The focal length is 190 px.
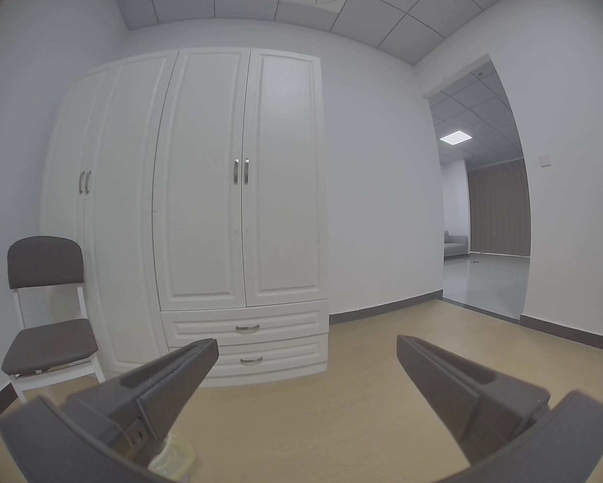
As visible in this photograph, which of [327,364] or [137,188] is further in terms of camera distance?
[327,364]

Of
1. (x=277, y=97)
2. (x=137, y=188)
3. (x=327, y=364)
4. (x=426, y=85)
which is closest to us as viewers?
(x=137, y=188)

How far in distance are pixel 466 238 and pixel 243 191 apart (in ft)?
20.162

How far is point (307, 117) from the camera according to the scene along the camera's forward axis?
34.35 inches

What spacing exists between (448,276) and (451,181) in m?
3.534

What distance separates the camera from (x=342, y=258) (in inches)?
61.70

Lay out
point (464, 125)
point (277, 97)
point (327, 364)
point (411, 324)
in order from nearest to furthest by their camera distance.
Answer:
point (277, 97), point (327, 364), point (411, 324), point (464, 125)

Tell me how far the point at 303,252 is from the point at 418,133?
6.548 feet

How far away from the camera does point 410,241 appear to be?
5.801 ft

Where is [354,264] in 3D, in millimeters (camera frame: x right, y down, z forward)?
(452, 195, 1600)

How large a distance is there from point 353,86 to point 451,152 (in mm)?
4628

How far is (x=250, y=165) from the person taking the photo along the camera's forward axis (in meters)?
0.817

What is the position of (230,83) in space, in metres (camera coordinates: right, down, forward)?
(-0.349, -0.778, 0.764)

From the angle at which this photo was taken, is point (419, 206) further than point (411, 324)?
Yes

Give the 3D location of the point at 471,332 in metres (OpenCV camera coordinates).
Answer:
(1.309, 0.696, 1.101)

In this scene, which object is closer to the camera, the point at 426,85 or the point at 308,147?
the point at 308,147

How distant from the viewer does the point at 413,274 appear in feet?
5.897

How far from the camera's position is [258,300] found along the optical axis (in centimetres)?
85.0

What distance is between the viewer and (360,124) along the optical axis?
5.149 ft

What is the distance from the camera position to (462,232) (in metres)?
4.591

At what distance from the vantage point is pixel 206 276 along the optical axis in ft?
2.586

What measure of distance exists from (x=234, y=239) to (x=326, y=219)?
1.417 feet

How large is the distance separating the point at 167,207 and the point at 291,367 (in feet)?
3.200
